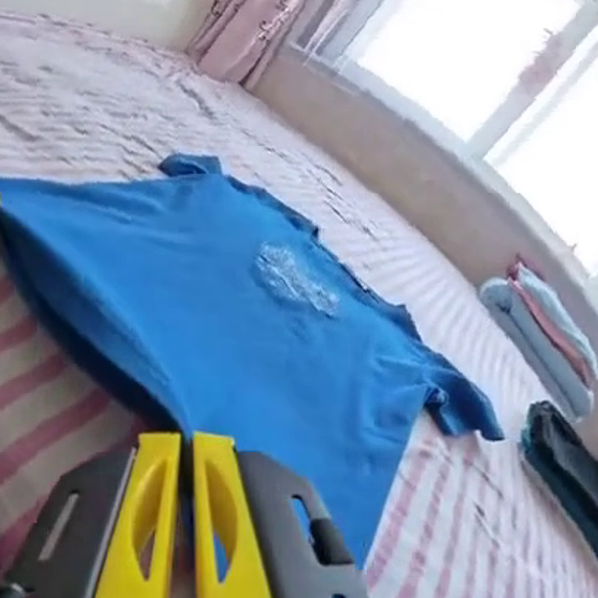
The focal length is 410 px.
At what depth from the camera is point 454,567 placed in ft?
1.415

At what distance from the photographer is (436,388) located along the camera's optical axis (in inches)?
27.34

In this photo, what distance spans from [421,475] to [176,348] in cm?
37.4

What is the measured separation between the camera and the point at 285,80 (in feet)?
9.439

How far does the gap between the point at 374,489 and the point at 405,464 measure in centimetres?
10.7

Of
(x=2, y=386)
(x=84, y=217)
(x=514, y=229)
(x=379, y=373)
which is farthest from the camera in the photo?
(x=514, y=229)

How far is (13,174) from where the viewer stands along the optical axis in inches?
19.93

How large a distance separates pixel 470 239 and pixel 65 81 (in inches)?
91.07

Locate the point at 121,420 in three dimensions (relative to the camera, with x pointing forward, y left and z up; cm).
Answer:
(27.6, 13.0, -8.5)

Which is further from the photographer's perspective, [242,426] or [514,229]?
[514,229]

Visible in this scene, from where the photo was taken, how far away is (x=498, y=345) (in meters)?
1.607

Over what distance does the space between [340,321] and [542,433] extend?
1.997 feet

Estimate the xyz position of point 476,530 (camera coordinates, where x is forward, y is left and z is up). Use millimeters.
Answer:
(529, -280, -308)

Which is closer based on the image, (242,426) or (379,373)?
(242,426)

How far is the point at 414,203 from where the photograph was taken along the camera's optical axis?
106.58 inches

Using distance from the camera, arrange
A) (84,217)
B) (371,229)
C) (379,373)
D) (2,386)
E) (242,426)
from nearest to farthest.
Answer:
1. (2,386)
2. (242,426)
3. (84,217)
4. (379,373)
5. (371,229)

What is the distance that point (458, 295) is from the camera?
5.833ft

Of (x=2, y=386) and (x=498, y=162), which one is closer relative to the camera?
(x=2, y=386)

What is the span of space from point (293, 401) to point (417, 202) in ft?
8.141

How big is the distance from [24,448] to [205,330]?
0.812 feet

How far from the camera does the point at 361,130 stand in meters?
2.769

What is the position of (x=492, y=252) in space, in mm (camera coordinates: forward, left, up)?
(2573, -1200, 342)

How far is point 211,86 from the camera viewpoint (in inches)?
88.87
